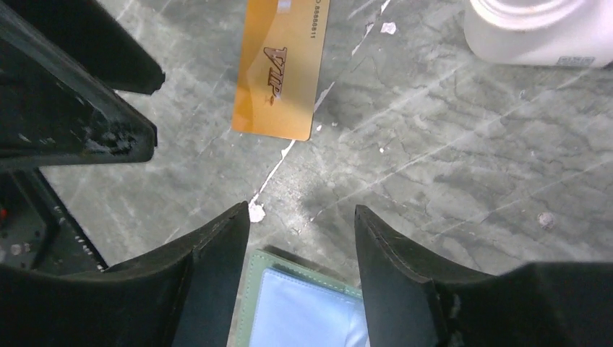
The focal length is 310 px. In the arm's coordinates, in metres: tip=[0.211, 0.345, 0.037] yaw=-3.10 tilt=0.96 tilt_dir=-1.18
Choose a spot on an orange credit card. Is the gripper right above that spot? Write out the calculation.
Orange credit card: pixel (284, 34)
Where the gripper would land: (321, 206)
Gap right in the picture ≈ -0.021 m
Gap up in the picture ≈ 0.098 m
Picture right, in the arm's axes = (cos(yaw), sin(yaw)) = (cos(-3.10), sin(-3.10)) = (-0.999, -0.042)
Picture up, in the arm's axes = (-sin(yaw), cos(yaw)) = (0.042, -0.999)
Move = gap right × picture right + gap up × picture up = -0.021 × (-0.999, -0.042) + 0.098 × (0.042, -0.999) = (0.025, -0.097) m
Goal = tip + move = (0.211, 0.345) + (0.025, -0.097) = (0.236, 0.248) m
Length of the move = √(0.025² + (-0.097)²) = 0.100 m
Lined up (within 0.02 m)? 0.100 ≥ 0.02, so no
